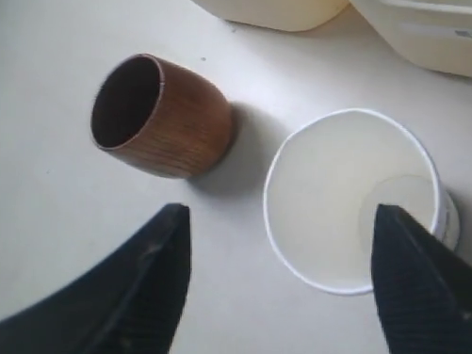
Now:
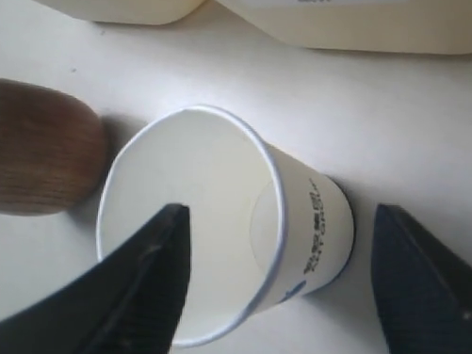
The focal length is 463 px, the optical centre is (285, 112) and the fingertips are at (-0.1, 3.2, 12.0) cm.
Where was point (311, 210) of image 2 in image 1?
[445, 209]
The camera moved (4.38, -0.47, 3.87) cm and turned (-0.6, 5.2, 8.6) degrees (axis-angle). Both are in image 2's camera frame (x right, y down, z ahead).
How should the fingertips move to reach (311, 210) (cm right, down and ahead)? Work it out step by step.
Same point in image 1: (445, 209)
Lens distortion: small
With the camera's turn undone = (445, 209) rotated by (0.6, -5.2, -8.6) degrees = (411, 180)
Shift in x = 411 - 311 = 100 px
Pixels from centre = 411 - 285 = 126 px
Depth = (focal length · move right - pixels from centre · move ahead) / shift = (463 · 4.38 - 126 · 3.87) / 100 = (2027.94 - 487.62) / 100 = 1540.32 / 100 = 15.4 cm
Right of the camera = (x - centre x) · depth / focal length = (311 - 285) · 15.4 / 463 = 0.9 cm
Down from the camera = (y - centre y) · depth / focal length = (210 - 112) · 15.4 / 463 = 3.3 cm
Offset = (right, down, depth) - fingertips = (0.9, 3.3, 15.4) - (-0.1, 3.2, 12.0) = (1.0, 0.1, 3.4) cm
Between the fingers? no
